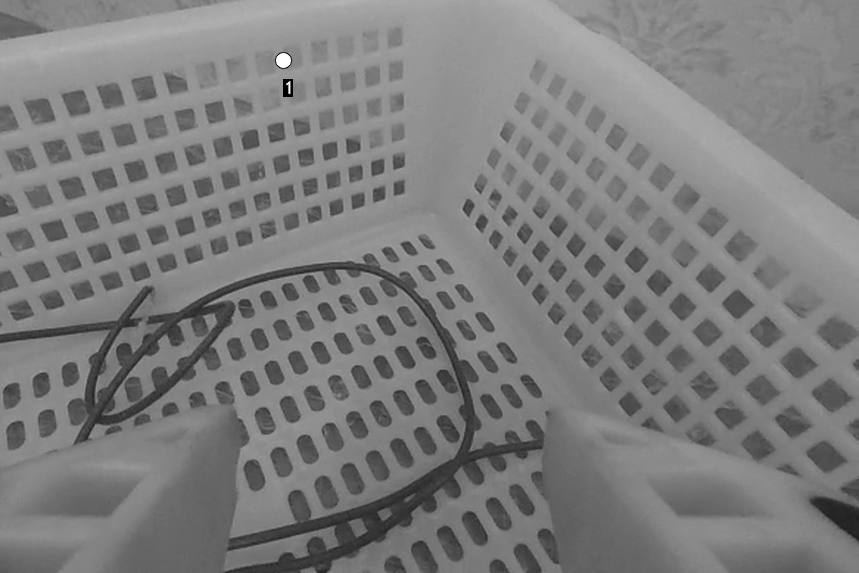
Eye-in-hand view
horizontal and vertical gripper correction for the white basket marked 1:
Left by 0.040 metres and up by 0.033 metres
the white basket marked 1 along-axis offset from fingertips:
0.141 metres
